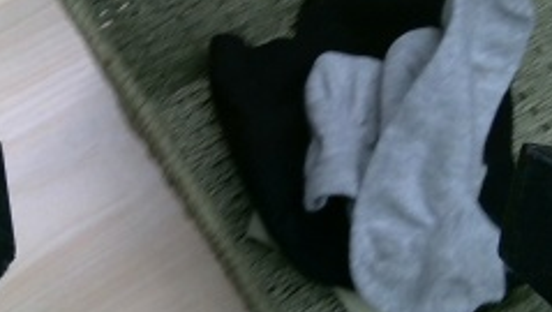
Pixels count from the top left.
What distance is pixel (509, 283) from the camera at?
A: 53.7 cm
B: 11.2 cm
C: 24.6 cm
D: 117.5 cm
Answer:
C
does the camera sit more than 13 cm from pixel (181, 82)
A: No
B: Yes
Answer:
B
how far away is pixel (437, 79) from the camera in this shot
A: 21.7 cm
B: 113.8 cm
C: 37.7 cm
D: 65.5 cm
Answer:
A
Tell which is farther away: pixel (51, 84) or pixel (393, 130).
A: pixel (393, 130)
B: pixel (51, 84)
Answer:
B
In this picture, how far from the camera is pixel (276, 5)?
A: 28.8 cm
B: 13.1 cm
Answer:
A
